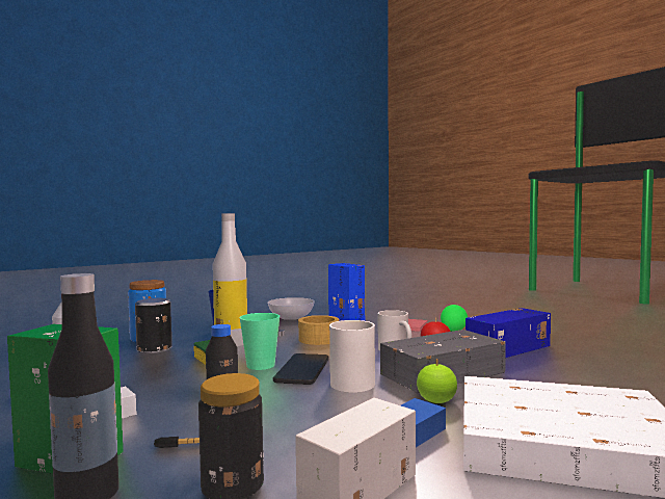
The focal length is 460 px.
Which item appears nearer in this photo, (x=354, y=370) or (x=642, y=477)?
(x=642, y=477)

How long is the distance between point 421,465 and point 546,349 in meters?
0.582

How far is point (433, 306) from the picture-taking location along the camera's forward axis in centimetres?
150.1

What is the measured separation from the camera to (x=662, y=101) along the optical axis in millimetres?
1760

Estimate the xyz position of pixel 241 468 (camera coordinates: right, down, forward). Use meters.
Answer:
(-0.091, 0.219, 0.461)

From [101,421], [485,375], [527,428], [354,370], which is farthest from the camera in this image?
[485,375]

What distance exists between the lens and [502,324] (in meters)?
0.926

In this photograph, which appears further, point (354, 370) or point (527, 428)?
point (354, 370)

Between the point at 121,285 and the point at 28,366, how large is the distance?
167.4 cm

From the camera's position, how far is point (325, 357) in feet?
3.053

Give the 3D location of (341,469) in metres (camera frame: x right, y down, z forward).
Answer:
(0.008, 0.199, 0.417)

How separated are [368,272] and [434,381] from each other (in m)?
1.765

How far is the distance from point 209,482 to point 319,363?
0.439 metres

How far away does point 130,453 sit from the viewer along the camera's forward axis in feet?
1.863

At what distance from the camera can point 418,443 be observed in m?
0.578

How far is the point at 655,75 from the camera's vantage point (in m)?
1.774

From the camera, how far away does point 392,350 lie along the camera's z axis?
0.811m

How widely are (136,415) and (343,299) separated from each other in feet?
2.217

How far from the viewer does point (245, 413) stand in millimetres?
461

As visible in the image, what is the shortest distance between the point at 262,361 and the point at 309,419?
243mm

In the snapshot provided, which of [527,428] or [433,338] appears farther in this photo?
[433,338]

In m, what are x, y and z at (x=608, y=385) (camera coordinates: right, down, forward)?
(0.467, 0.229, 0.780)

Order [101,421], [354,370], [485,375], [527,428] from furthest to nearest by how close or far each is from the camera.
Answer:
[485,375] > [354,370] > [527,428] > [101,421]
